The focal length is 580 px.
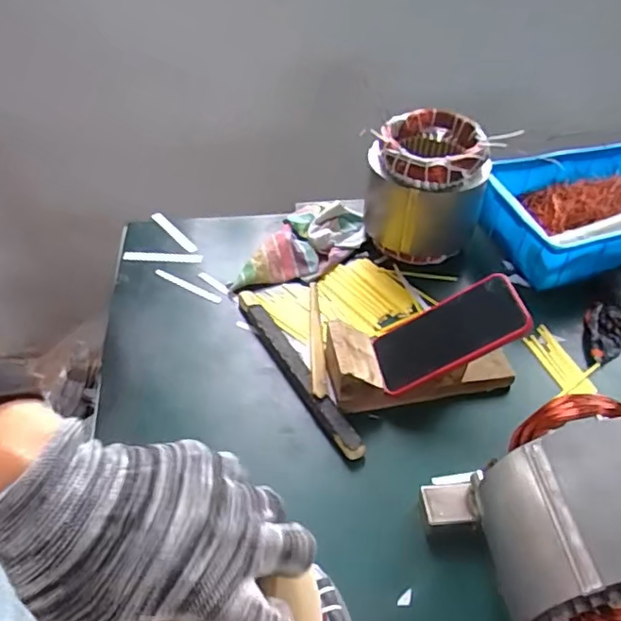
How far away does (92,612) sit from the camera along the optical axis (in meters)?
0.228

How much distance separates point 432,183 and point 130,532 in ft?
1.923

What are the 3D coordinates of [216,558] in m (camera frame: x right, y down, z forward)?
(-0.039, 0.103, 0.242)

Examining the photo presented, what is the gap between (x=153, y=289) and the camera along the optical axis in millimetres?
766

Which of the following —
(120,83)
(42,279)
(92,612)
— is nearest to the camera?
(92,612)

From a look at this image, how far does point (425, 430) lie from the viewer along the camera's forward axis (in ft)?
2.037

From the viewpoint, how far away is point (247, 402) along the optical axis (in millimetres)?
644

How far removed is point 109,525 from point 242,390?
42.0cm

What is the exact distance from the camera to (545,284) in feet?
2.546

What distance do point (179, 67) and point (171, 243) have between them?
30.29 inches

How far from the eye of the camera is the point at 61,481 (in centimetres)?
23.7

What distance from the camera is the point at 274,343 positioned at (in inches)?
26.80

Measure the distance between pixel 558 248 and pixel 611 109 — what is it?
45.59 inches

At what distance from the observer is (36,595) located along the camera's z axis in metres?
0.227

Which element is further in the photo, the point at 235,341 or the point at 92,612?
the point at 235,341

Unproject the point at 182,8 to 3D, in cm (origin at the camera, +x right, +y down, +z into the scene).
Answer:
(-26.8, -63.2, 121.6)

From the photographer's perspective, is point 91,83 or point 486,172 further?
point 91,83

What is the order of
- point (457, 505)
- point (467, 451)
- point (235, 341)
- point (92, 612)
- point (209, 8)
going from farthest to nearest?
point (209, 8), point (235, 341), point (467, 451), point (457, 505), point (92, 612)

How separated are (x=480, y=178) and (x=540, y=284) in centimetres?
16.6

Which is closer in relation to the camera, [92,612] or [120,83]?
[92,612]

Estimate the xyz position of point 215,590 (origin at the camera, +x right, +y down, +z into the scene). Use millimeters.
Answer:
(-39, 114, 236)

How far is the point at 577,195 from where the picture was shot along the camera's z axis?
837mm

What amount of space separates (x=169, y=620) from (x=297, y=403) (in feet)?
1.293
